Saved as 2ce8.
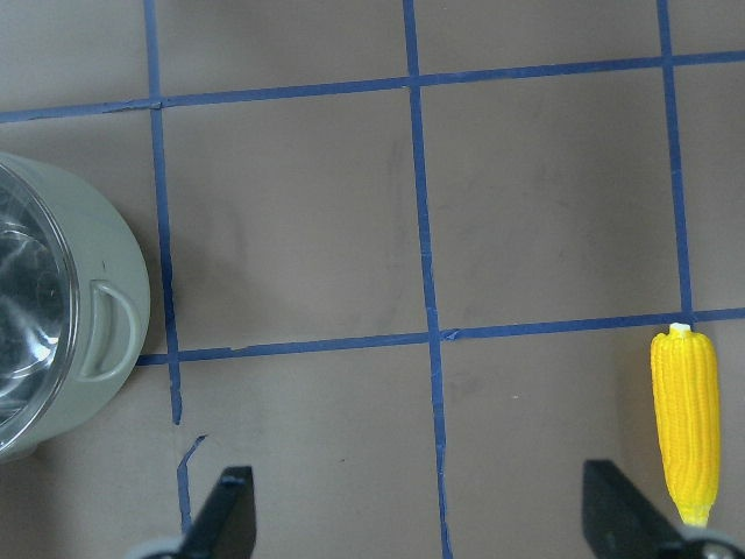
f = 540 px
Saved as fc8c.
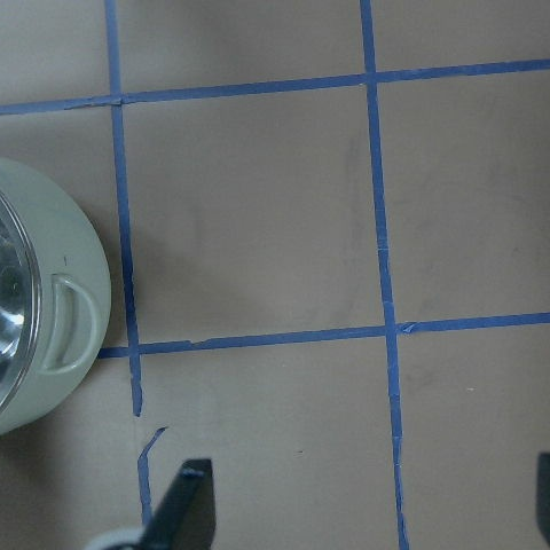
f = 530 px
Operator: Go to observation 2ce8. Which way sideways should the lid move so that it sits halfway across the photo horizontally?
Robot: right
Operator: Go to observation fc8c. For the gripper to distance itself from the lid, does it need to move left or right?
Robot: right
